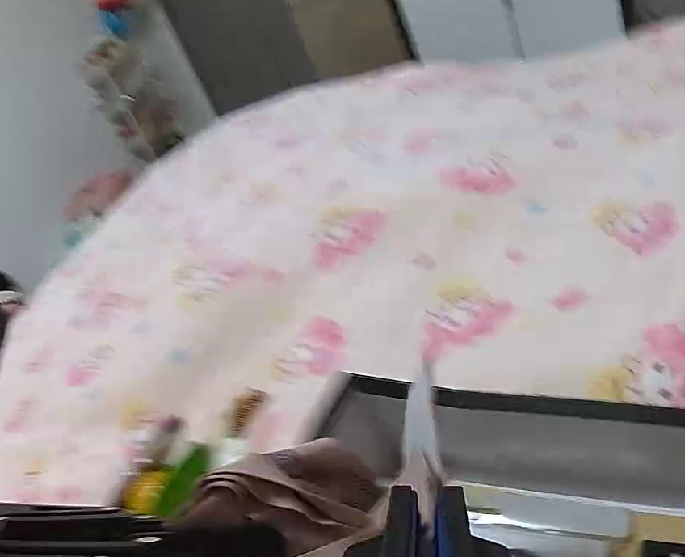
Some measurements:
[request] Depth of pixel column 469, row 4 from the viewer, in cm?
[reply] 157.2
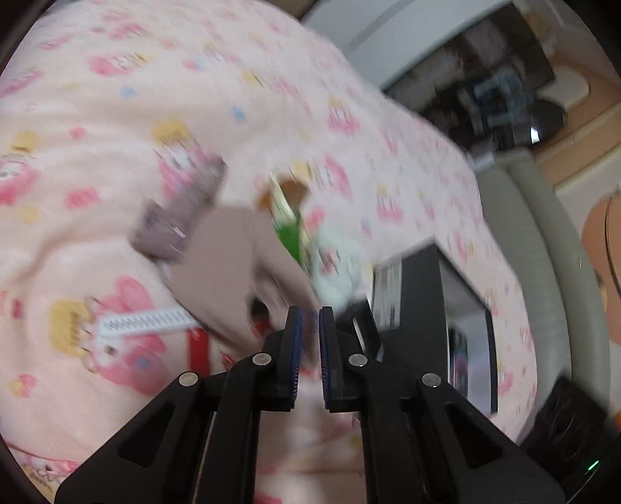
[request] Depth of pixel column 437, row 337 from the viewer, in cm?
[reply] 22.1
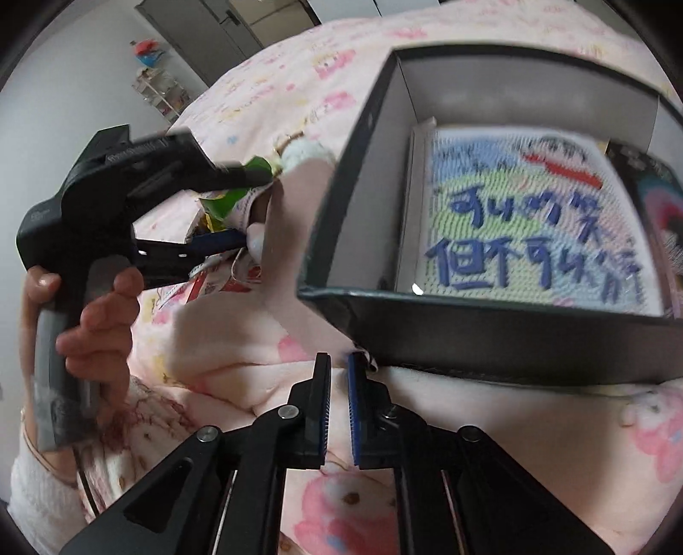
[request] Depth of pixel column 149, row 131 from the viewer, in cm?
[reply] 157.2
